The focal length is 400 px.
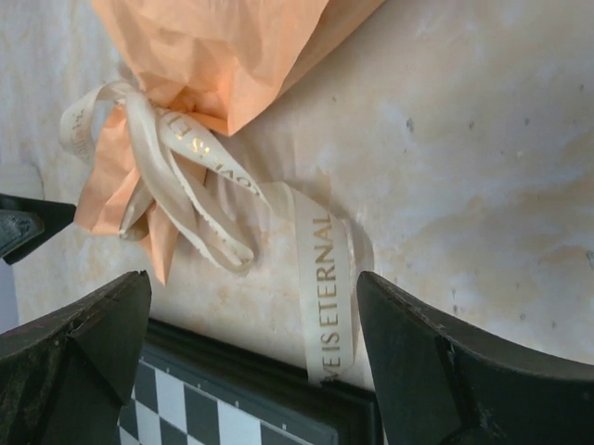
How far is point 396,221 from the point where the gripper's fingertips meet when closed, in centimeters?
8.1

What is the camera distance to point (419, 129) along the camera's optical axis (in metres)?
0.181

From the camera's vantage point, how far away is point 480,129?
0.544 feet

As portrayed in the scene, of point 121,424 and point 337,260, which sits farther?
point 121,424

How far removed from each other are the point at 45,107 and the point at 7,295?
0.417 metres

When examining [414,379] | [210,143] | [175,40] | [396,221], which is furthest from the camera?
[210,143]

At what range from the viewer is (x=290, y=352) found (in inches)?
9.60

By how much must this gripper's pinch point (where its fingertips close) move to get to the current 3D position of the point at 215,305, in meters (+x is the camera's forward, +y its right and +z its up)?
(0.140, -0.042, -0.039)

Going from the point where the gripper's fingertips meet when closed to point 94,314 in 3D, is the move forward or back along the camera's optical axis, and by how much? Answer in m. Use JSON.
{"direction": "back", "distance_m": 0.052}

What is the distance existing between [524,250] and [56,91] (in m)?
0.503

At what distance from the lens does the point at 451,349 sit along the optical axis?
8.2cm

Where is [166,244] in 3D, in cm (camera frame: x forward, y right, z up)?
(25.9, -8.6, -1.4)

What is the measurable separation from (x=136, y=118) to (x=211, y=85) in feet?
0.155

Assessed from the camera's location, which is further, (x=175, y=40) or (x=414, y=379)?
(x=175, y=40)

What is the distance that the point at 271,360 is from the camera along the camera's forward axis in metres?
0.251

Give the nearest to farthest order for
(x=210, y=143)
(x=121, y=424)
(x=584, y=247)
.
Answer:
1. (x=584, y=247)
2. (x=210, y=143)
3. (x=121, y=424)

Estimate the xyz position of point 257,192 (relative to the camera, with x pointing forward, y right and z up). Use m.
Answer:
(0.232, -0.023, 0.017)

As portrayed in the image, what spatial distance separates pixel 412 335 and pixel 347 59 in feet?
0.485

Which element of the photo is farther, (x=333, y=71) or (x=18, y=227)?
(x=18, y=227)

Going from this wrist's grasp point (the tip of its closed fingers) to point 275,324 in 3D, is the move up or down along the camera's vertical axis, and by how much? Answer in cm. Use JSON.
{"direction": "down", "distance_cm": 4.2}

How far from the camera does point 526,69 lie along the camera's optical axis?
154 millimetres

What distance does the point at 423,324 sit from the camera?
3.83 inches

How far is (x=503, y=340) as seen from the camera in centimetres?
9.0

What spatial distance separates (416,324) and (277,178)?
155 millimetres

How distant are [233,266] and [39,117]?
42.1 centimetres

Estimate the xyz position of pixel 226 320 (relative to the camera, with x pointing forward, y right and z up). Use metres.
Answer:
(0.281, -0.050, -0.070)

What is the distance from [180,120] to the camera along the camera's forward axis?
22.0 cm
